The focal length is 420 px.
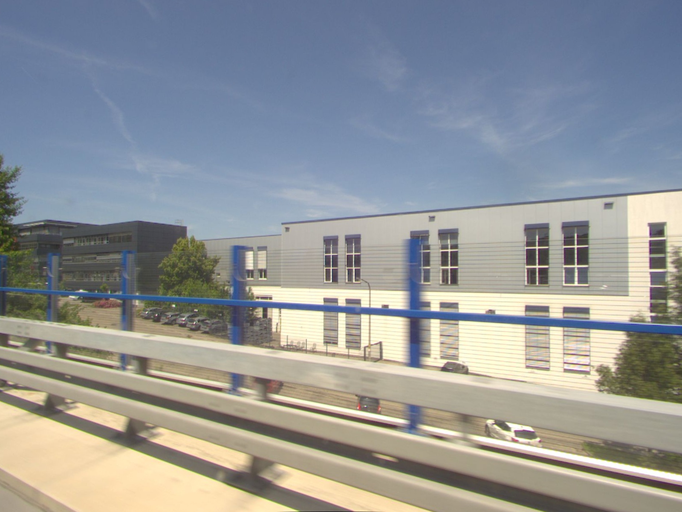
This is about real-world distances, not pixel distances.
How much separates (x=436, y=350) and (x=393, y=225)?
43.6 ft

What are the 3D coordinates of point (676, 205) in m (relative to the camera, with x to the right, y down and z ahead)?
(25.77, -3.74, 33.06)

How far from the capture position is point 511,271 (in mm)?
39036

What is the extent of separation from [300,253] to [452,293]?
1946 cm

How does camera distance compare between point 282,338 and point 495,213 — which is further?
point 282,338

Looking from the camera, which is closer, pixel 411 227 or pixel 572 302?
pixel 572 302

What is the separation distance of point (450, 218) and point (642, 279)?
1638 cm

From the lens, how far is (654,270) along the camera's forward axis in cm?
3367

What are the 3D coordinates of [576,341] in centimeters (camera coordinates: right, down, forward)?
(1988, 698, 3593)

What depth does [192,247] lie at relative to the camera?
2614 inches

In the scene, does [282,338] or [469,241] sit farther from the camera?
[282,338]

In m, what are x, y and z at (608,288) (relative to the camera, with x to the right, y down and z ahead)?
(21.98, 2.56, 35.08)

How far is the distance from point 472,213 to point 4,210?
36.4 meters

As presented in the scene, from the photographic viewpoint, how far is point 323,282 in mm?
49789

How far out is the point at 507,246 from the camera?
39302 mm

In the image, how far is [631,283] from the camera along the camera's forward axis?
113 ft

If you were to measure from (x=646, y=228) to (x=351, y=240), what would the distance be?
1325 inches

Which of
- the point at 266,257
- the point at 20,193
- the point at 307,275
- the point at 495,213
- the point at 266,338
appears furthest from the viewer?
the point at 266,257

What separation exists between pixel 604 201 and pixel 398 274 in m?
19.3

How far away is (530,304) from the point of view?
125 feet

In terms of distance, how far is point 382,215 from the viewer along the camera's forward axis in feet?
151

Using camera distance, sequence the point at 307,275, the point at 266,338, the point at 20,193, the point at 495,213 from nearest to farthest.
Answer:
the point at 20,193, the point at 495,213, the point at 307,275, the point at 266,338

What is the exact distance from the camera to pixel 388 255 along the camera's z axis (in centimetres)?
4560
